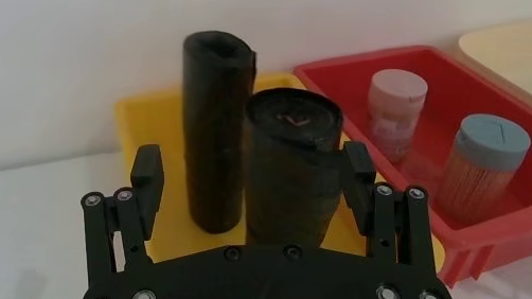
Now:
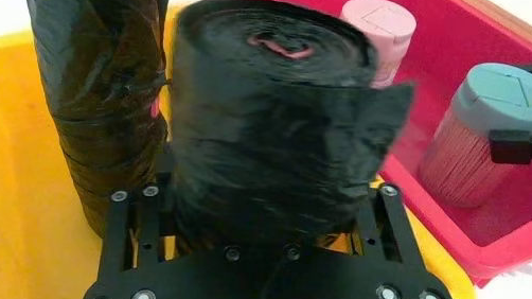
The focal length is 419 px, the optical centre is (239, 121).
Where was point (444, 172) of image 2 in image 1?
[452, 194]
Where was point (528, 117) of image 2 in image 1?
[504, 150]
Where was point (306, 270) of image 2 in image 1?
on the gripper
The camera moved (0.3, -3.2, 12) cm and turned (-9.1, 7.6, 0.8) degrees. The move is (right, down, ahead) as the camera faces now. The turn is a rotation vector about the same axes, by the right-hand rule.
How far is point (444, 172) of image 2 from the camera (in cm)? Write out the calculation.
Match in image 1: (452, 194)
Lens distortion: small
Without the rotation = (452, 194) rotated by (9.1, -7.6, -0.8) degrees = (384, 122)
Disparity in x = 384 - 444 = -60 px
Pixels from centre = 384 - 239 = 145 px
Depth = (focal length * move right - pixels from centre * move ahead) / disparity = (419 * 0.3 - 145 * 12) / (-60) = (125.7 - 1740) / (-60) = -1614.3 / (-60) = 26.9 cm
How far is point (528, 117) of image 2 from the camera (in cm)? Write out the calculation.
Match in image 1: (504, 150)
Lens distortion: small
Without the rotation = (504, 150) rotated by (9.1, -7.6, -0.8) degrees = (432, 80)
Disparity in x = 432 - 528 = -96 px
Pixels from centre = 432 - 239 = 193 px
Depth = (focal length * move right - pixels from centre * move ahead) / disparity = (419 * 0.3 - 193 * 12) / (-96) = (125.7 - 2316) / (-96) = -2190.3 / (-96) = 22.8 cm
